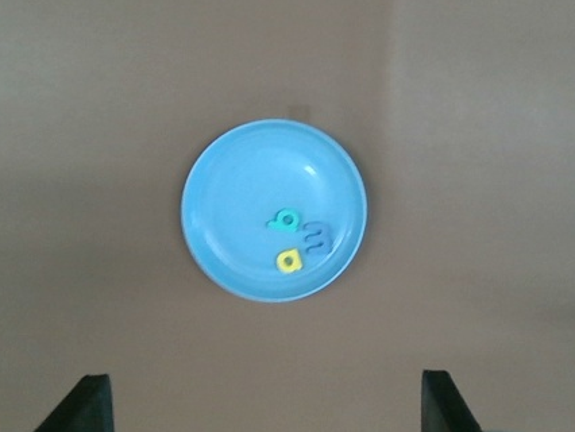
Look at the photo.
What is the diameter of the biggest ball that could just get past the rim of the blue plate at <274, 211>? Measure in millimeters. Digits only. 188
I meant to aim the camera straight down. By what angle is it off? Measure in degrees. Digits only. 9
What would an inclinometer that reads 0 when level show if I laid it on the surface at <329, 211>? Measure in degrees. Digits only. 6
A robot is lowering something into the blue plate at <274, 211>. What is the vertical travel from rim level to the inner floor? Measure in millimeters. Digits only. 18
